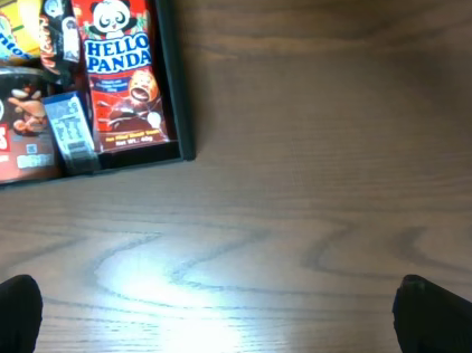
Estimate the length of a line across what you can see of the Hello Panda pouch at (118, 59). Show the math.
True size ≈ 5.2 cm
Edges: (85, 64), (151, 55)
Apparent size = √((151 - 85)² + (64 - 55)²) = 67 px
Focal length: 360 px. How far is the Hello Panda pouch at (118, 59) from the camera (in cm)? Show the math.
Depth = focal length × true size / apparent size = 360 × 5.2 / 67 = 27.9 cm
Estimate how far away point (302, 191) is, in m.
0.37
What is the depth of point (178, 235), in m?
0.38
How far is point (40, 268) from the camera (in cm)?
38.6
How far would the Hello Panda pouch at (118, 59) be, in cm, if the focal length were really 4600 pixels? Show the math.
Depth = focal length × true size / apparent size = 4600 × 5.2 / 67 = 357.0 cm
